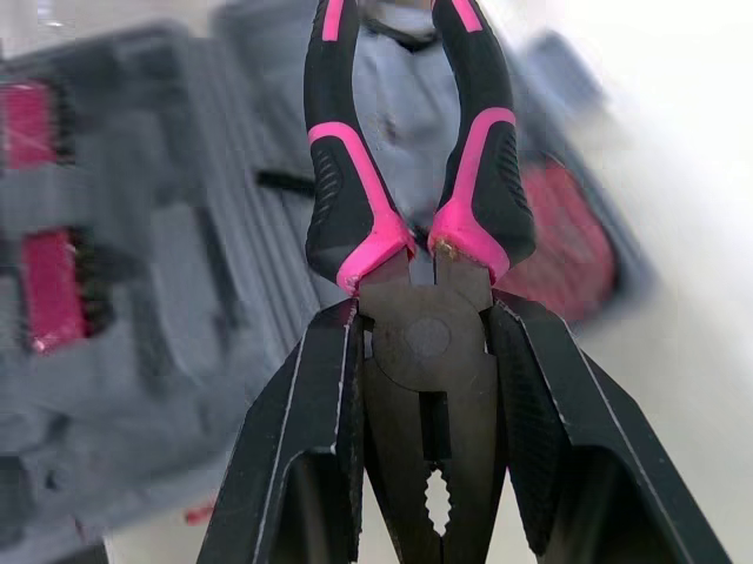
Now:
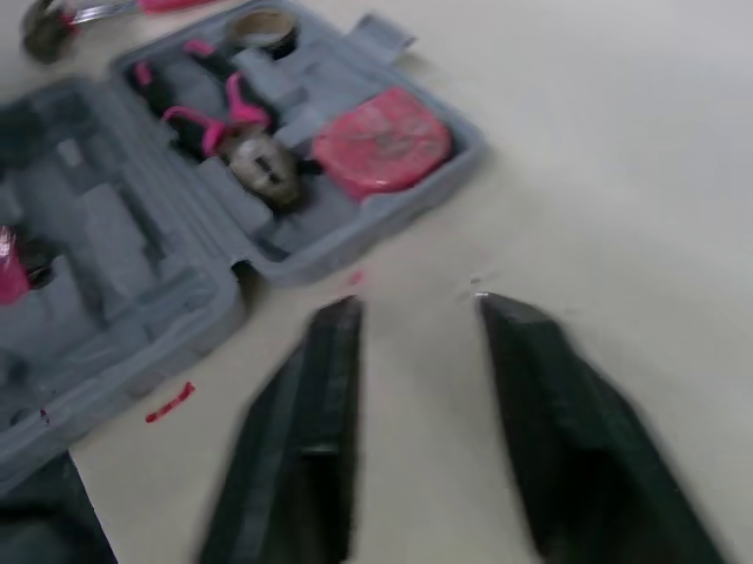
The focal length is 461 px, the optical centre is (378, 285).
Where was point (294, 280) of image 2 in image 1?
hidden
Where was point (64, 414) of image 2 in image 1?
[102, 518]
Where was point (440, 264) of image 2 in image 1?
hidden
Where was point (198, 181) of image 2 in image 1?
[291, 239]
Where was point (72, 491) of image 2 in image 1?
[101, 558]
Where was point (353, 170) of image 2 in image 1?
hidden
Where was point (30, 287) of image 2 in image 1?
[84, 329]
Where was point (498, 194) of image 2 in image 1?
[640, 356]
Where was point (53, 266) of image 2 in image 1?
[113, 304]
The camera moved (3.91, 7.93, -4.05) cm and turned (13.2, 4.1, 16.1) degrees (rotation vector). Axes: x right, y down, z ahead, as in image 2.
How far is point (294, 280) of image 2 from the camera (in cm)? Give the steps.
Match in image 1: hidden, so can't triangulate
Depth by eye ≈ 18.1 cm
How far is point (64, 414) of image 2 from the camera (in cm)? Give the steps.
Match in image 1: (102, 518)
Lens distortion: small
Corrected for the turn = (102, 518) rotated by (-13.2, -4.1, -16.1) degrees = (108, 784)
Parallax in y = 784 − 414 = 370 px
Pixels from centre = 784 − 285 = 499 px
Depth = (focal length × move down − pixels from centre × move ahead) ÷ parallax = (461 × 7.93 − 499 × (-4.05)) ÷ 370 = (3655.73 − (-2020.95)) ÷ 370 = 5676.68 ÷ 370 = 15.3 cm
